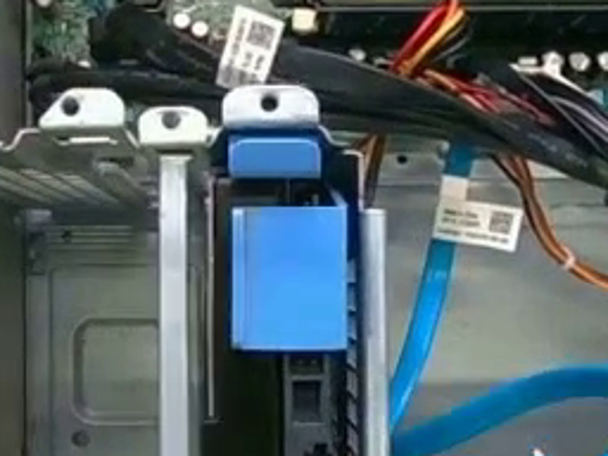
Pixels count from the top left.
Seen from the camera, point (112,81) lies at a depth of 26.0 centimeters.
The distance from the camera to point (542,381) is 20.7 centimeters.
Seen from the camera, the disk seen at (286,274) lies at a depth of 17.1 centimeters.
A string stretched from point (112,81) to the disk seen at (286,274) would measure 11.2 centimeters.
The estimated depth of point (131,143) from the camera is 17.6 centimeters.
Looking at point (542,20) and point (222,207), what sits nearer the lens is point (222,207).
The image puts point (364,374) at a depth of 18.0 centimeters.
